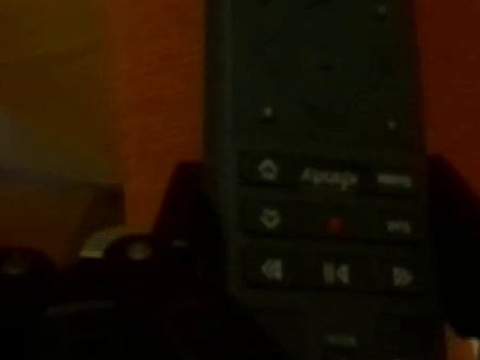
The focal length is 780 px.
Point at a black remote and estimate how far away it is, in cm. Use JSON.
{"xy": [316, 150], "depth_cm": 14.9}
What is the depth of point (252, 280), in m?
0.138
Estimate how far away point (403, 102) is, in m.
0.157
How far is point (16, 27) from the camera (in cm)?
105.9
